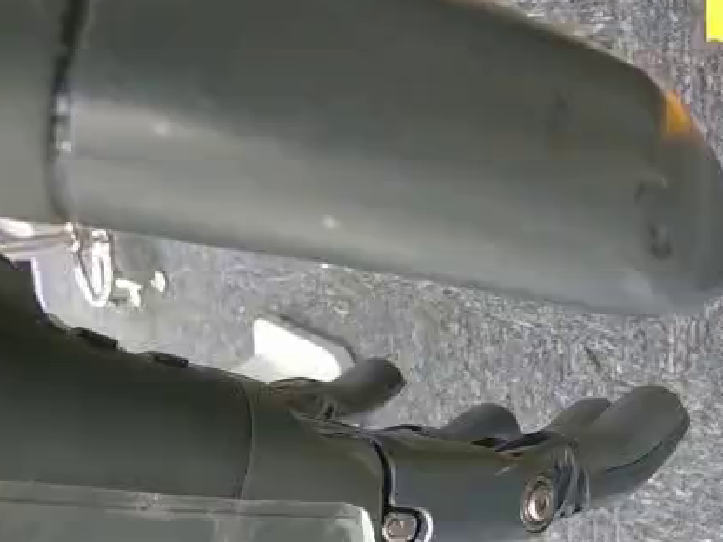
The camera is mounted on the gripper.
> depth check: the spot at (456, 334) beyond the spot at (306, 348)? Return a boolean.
False
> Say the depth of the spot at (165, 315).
~1.806 meters.
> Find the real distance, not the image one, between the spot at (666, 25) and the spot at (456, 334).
~0.478 meters.
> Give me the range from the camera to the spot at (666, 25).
~0.619 meters.
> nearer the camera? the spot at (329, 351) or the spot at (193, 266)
The spot at (329, 351).
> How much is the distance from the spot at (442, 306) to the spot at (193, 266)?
~0.775 meters.
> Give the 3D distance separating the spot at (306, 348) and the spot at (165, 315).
~0.673 meters.
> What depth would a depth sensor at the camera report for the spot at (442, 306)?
~0.979 meters.
